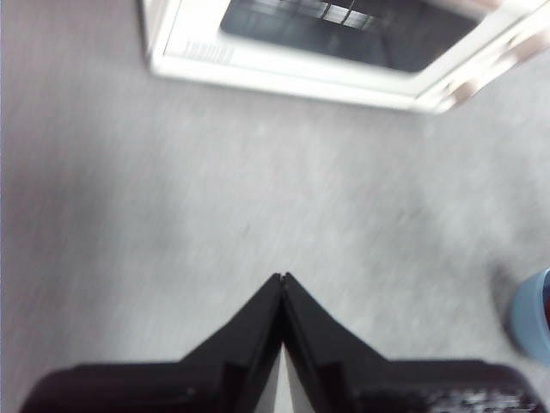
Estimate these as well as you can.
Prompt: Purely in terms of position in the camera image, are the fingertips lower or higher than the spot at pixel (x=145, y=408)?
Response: higher

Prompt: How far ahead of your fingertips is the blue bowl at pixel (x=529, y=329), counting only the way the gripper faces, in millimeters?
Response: 238 millimeters

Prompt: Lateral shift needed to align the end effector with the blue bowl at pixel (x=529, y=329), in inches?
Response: 10.6 inches to the right

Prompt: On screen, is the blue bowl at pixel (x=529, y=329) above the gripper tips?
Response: no

